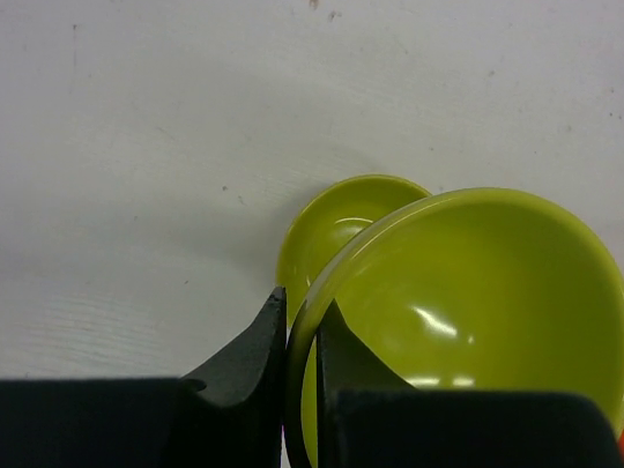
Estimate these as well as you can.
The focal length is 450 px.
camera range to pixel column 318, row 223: 263 mm.
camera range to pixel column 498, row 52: 318 mm.
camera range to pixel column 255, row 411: 79 mm.
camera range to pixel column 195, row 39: 279 mm.
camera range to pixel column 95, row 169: 269 mm.
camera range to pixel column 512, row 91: 321 mm.
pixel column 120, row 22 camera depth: 271 mm.
